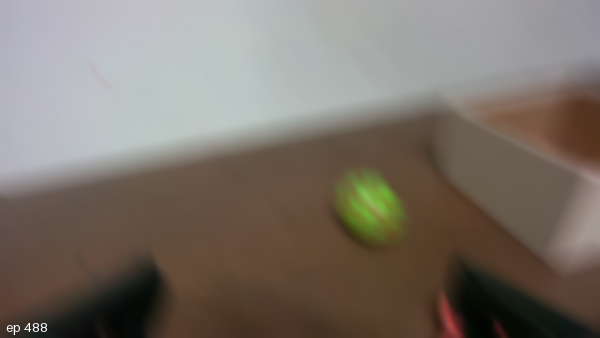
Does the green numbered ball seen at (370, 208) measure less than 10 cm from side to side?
Yes.
